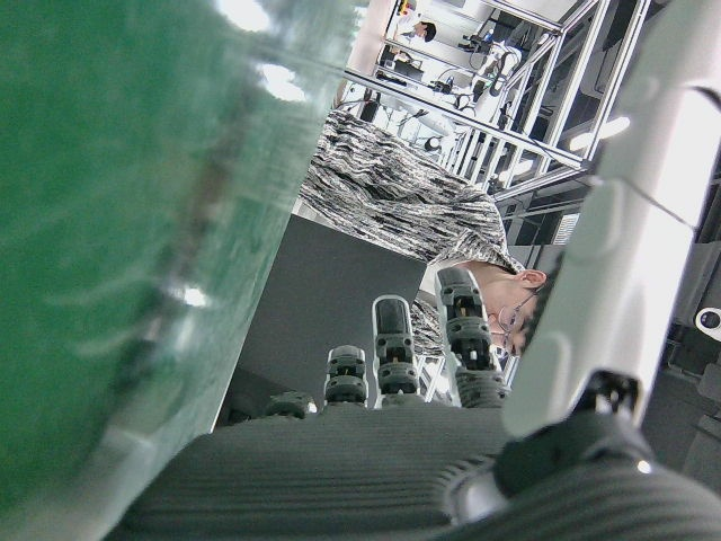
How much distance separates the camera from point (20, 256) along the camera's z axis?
72mm

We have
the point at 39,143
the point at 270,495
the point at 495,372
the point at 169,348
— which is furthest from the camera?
the point at 495,372

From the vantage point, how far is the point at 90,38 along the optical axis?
0.070m

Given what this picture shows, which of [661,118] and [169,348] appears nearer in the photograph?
[661,118]

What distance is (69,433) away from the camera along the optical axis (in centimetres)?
10.4

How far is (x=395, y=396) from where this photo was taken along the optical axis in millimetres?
221

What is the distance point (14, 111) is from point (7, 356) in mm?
33

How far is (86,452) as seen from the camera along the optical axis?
0.115 m

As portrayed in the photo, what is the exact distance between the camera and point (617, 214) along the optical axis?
8.9 centimetres

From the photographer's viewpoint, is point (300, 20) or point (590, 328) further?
point (300, 20)

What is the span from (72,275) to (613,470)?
8.9 cm

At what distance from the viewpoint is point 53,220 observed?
0.076m

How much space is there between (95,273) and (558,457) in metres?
0.082

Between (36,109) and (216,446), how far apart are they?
0.229 ft

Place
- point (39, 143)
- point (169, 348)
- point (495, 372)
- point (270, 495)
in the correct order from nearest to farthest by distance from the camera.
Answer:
point (39, 143), point (270, 495), point (169, 348), point (495, 372)

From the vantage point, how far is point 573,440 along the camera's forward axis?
81 mm

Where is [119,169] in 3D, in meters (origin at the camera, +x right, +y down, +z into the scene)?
(-0.040, -0.017, 0.087)

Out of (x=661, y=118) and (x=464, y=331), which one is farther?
(x=464, y=331)

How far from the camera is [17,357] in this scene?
0.076 metres

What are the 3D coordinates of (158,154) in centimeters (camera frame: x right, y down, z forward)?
(-3.8, -2.2, 9.7)

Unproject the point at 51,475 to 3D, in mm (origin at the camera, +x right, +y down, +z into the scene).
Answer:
(-61, 40, 102)

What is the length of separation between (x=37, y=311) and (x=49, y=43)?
39 mm

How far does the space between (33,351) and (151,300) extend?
42 millimetres
